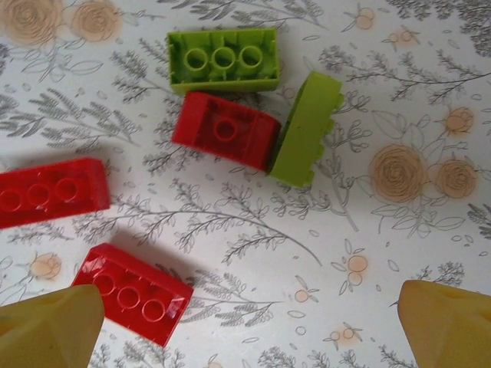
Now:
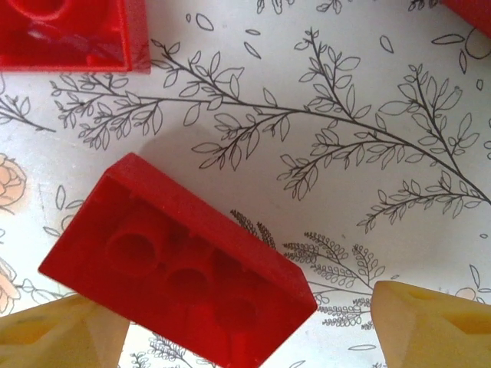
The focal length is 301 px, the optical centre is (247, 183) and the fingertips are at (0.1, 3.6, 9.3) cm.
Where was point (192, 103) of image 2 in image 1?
[130, 217]
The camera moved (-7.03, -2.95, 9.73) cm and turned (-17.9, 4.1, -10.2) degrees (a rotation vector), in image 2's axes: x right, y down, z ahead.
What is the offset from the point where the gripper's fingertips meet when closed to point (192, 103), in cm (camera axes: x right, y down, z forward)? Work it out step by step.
Match in image 1: (130, 217)
Lens distortion: small
Without the rotation = (130, 217) rotated by (17.9, -4.1, 10.2) degrees = (105, 97)
Parallax in x = 105 - 192 = -87 px
Pixels from centre = 105 - 247 = -142 px
Depth = (focal length * move right - pixels from centre * move ahead) / parallax = (301 * (-7.03) - (-142) * 9.73) / (-87) = (-2116.03 - (-1381.66)) / (-87) = -734.37 / (-87) = 8.4 cm
Right of the camera = (x - centre x) * depth / focal length = (192 - 247) * 8.4 / 301 = -1.5 cm
Down from the camera = (y - centre y) * depth / focal length = (103 - 183) * 8.4 / 301 = -2.2 cm
Offset = (right, down, depth) - fingertips = (-1.5, -2.2, 8.4) - (0.1, 3.6, 9.3) = (-1.6, -5.8, -0.9) cm
Is that point where the fingertips would close? no
